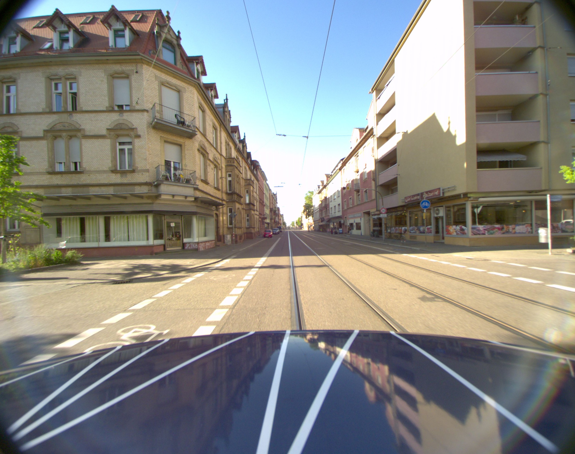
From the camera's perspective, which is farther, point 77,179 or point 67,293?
point 77,179

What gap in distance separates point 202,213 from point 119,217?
4920mm

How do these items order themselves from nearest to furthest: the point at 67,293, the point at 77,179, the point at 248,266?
the point at 67,293 < the point at 248,266 < the point at 77,179

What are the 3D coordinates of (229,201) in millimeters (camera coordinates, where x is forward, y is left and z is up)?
(21264, 6214, 2941)

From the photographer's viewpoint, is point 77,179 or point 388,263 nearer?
point 388,263

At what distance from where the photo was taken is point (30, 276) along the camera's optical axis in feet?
26.2

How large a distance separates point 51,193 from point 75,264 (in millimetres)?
6516

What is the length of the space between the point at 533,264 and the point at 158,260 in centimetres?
1724

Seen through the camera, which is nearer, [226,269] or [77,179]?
[226,269]

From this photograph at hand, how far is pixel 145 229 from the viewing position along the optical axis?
1310 cm

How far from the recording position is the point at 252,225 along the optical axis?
30955mm

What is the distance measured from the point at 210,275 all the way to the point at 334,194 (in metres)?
45.3

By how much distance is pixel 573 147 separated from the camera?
11.7m

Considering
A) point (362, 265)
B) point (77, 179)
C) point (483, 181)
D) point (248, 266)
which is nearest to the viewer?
point (362, 265)

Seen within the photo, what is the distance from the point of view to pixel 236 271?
8134mm

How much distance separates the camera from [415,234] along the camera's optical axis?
17791 mm

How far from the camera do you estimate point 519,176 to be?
38.7 feet

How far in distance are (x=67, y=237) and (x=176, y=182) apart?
7.67 m

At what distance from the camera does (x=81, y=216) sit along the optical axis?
490 inches

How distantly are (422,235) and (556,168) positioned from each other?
25.9ft

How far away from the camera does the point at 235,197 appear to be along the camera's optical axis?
21483mm

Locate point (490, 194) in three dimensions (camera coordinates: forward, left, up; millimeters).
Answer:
(12330, -12339, 2088)

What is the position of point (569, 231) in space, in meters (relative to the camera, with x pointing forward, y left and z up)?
(12.53, -17.42, -0.13)
